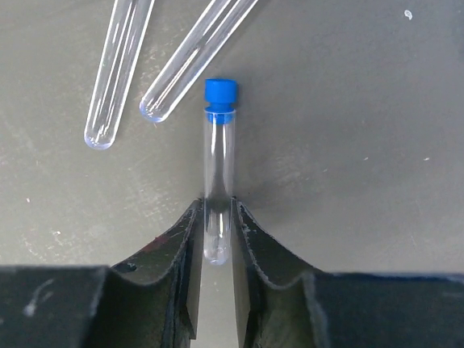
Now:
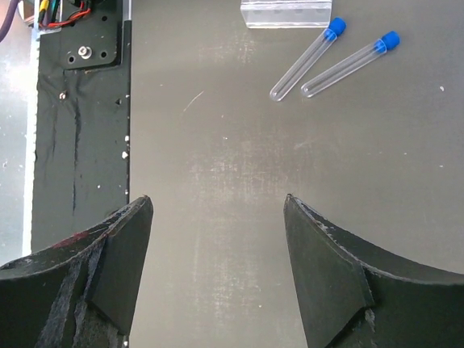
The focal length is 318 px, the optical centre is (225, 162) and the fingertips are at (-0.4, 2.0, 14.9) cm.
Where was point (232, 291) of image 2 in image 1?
out of view
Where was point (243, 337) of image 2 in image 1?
out of view
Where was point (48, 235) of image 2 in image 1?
out of view
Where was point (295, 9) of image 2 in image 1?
out of view
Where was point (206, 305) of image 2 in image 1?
out of view
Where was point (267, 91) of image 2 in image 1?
[81, 135]
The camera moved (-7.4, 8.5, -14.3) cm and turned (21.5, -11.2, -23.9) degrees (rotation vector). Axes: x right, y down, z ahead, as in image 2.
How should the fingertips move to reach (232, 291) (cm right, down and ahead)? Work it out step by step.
Match in image 1: out of view, so can't triangulate
Depth ~ 28.6 cm
Right of the camera = (x - centre x) * depth / focal length = (232 - 225) * 28.6 / 318 = 0.6 cm
Down from the camera = (y - centre y) * depth / focal length = (291 - 162) * 28.6 / 318 = 11.6 cm
From the fingertips = (right, down, depth) - fingertips = (0.6, 11.6, 28.6) - (-0.4, 2.0, 14.9) = (1.0, 9.6, 13.7) cm
Would the fingertips close on that exact spot? no
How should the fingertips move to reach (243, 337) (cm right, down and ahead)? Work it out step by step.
Match in image 1: out of view, so can't triangulate
Depth ~ 28.0 cm
Right of the camera ~ 1.6 cm
Down from the camera ~ 15.6 cm
From the fingertips = (right, down, depth) - fingertips = (1.6, 15.6, 28.0) - (-0.4, 2.0, 14.9) = (2.0, 13.6, 13.1) cm
Would the fingertips close on that exact spot? no
